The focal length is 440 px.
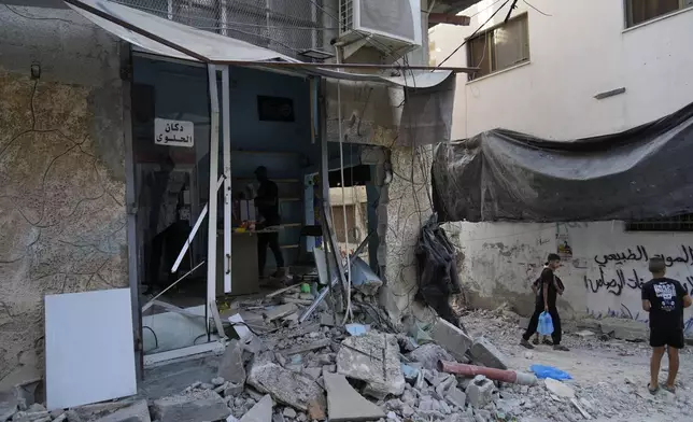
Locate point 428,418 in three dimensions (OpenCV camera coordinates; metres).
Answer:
(0.72, 1.82, 3.86)

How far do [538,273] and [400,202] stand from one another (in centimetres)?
508

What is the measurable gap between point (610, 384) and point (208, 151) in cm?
552

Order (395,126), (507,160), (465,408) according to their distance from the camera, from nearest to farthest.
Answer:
(465,408) → (395,126) → (507,160)

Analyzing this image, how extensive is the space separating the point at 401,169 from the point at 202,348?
11.1 feet

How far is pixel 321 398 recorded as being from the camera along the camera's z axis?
148 inches

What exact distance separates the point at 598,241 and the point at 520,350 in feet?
8.80

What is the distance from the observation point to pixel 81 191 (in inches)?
147

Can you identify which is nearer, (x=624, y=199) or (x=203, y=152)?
(x=203, y=152)

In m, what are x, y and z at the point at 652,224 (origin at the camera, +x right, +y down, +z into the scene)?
(5.34, 0.23, 7.67)

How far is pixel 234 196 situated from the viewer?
733 cm

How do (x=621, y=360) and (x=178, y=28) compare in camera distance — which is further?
(x=621, y=360)

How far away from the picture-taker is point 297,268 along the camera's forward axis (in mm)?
7473

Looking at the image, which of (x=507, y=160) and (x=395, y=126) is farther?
(x=507, y=160)

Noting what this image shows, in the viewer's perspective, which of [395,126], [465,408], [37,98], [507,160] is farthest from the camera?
[507,160]

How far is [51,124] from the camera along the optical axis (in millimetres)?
3635

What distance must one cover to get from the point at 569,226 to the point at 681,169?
134 inches

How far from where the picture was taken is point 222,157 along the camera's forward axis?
4.82 metres

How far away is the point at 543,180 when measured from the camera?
6.83m

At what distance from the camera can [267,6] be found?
16.2ft

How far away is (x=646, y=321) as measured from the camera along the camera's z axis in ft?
25.1

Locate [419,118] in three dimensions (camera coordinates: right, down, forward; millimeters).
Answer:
(936, -1186, 5668)

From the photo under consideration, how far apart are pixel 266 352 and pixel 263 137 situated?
174 inches
